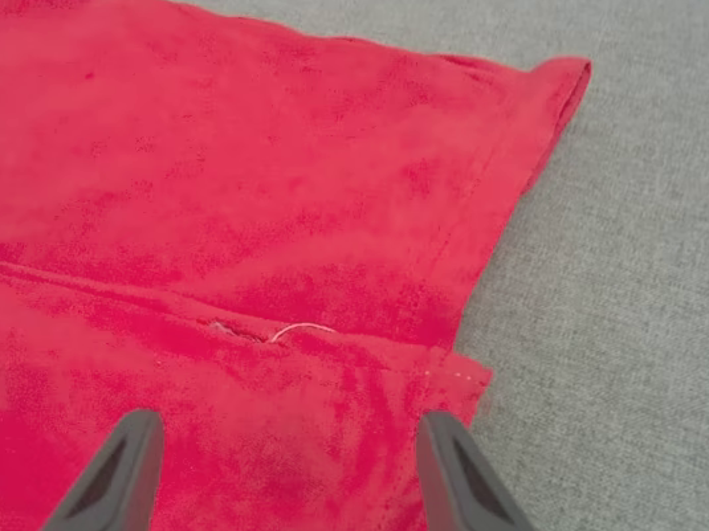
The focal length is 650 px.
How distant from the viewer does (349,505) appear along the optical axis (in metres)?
0.151

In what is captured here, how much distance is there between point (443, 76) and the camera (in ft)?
0.782

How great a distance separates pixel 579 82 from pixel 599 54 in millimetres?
43

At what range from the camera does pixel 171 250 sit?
0.689 feet

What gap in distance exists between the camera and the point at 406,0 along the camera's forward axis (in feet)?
0.952

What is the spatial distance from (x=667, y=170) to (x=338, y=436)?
0.484 feet

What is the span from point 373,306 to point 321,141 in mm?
76

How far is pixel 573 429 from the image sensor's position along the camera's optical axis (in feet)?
0.594

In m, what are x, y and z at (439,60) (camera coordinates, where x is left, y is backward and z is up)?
(-0.029, -0.242, 0.072)

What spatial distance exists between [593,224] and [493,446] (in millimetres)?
82

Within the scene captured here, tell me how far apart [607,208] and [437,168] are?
0.056 metres

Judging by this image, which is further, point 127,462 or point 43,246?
point 43,246

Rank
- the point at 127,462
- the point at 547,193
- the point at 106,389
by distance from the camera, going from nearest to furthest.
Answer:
1. the point at 127,462
2. the point at 106,389
3. the point at 547,193

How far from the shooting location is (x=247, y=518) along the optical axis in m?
0.151

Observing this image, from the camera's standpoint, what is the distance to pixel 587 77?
0.233 meters

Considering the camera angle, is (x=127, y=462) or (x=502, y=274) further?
(x=502, y=274)

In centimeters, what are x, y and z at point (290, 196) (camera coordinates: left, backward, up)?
(2.1, -21.9, 2.3)

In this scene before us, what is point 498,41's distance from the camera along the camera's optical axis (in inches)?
10.73

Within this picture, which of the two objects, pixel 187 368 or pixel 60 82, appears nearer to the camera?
pixel 187 368

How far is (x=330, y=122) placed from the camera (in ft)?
0.777

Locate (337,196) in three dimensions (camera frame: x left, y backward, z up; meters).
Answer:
(0.006, -0.216, 0.022)

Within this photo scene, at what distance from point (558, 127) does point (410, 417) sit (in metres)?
0.114

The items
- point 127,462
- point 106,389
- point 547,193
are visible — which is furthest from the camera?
point 547,193
